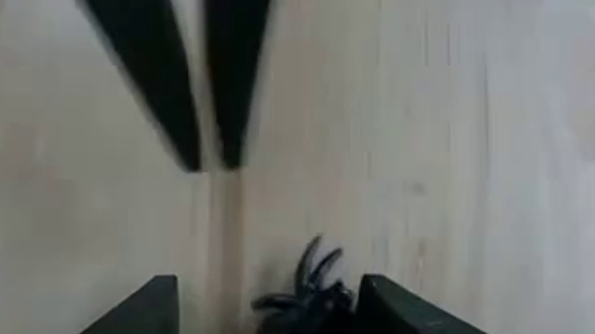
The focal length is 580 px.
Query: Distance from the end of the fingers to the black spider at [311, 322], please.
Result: 0.6 cm.
